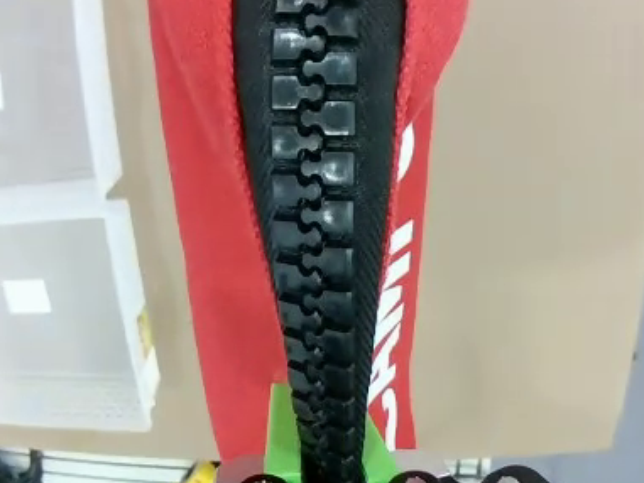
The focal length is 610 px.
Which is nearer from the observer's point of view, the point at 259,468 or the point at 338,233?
the point at 338,233

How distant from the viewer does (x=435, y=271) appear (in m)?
0.553

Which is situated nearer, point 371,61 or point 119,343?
point 371,61

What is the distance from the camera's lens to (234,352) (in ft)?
0.532

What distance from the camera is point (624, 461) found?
170.6 cm

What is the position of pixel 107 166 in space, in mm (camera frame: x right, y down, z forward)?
(-176, -62, 480)

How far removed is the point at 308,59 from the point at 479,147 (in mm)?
455

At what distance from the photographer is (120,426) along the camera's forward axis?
53.2 cm

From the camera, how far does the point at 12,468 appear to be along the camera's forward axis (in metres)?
0.826

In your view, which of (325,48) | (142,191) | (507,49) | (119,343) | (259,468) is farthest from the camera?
(119,343)

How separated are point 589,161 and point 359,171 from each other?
491mm

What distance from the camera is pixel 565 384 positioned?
589 mm

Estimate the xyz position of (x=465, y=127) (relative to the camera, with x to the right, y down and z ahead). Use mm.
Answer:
(123, -98, 509)

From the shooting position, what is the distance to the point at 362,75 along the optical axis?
0.276ft

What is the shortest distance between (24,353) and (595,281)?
23.22 inches

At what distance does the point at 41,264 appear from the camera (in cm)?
56.1

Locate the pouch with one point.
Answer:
(196, 171)

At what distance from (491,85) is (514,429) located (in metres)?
0.355
